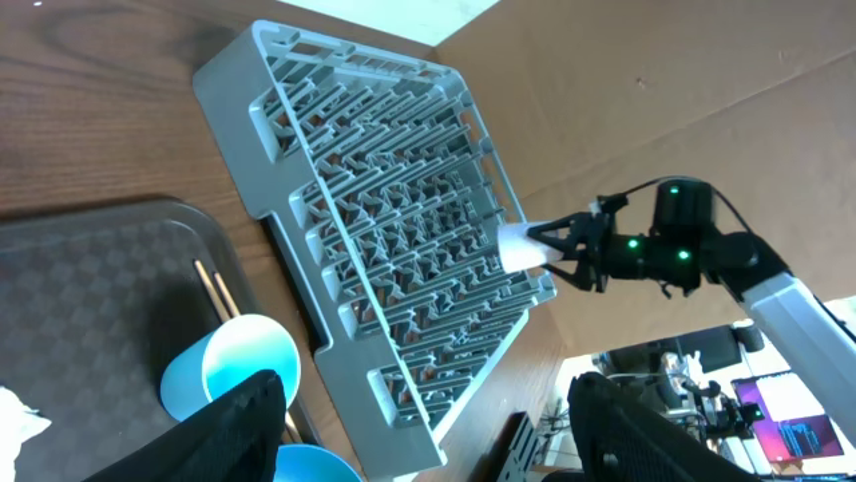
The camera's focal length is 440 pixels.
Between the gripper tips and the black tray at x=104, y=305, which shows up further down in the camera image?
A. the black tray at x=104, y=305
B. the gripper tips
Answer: B. the gripper tips
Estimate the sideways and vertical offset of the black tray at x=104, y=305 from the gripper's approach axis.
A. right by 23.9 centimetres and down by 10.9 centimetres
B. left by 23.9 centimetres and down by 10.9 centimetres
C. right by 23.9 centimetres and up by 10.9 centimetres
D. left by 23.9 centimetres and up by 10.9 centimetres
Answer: B. left by 23.9 centimetres and down by 10.9 centimetres
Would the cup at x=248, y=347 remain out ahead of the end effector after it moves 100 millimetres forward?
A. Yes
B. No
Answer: A. Yes
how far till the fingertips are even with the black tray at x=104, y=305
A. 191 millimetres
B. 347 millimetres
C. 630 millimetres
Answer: A. 191 millimetres
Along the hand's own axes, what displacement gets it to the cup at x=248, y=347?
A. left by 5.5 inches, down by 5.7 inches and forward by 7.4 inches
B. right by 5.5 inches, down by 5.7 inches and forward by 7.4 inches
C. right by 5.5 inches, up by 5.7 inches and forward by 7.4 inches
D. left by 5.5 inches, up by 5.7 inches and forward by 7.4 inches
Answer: A. left by 5.5 inches, down by 5.7 inches and forward by 7.4 inches
